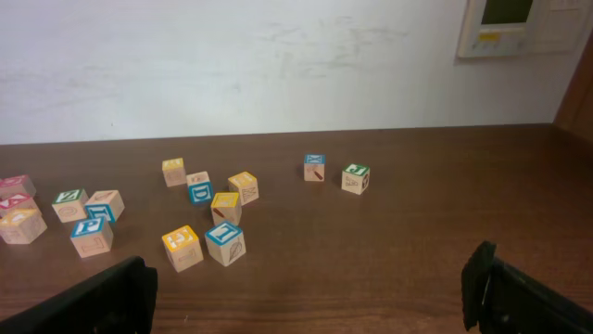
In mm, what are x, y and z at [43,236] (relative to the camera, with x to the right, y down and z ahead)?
(-319, 89, 379)

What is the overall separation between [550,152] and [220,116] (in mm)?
638

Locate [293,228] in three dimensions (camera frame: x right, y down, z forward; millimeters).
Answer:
(-1, 79, 380)

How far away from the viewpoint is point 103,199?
1.286 ft

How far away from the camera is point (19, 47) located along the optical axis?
1.790 feet

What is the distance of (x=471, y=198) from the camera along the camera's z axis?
0.429 m

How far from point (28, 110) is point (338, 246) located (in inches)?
26.56

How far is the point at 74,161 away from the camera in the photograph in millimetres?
557

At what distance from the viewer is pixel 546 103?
655 mm

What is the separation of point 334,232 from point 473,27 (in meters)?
0.492

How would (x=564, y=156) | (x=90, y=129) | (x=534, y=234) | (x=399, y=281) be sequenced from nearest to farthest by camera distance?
1. (x=399, y=281)
2. (x=534, y=234)
3. (x=564, y=156)
4. (x=90, y=129)

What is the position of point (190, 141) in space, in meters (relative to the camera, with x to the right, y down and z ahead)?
(-0.215, -0.051, 0.624)

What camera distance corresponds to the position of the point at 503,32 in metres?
0.575

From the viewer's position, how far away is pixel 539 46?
0.593 meters

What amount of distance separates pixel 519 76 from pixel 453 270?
52.3 centimetres

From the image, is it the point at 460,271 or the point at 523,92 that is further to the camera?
the point at 523,92

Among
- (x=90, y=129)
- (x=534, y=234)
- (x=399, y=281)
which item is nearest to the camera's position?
(x=399, y=281)

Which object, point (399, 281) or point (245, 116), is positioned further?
point (245, 116)

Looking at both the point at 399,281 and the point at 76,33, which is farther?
the point at 76,33

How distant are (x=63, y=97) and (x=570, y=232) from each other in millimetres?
858

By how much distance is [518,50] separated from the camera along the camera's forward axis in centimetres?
59.4

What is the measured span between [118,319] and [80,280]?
0.310 meters

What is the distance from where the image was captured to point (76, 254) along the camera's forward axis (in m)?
0.348
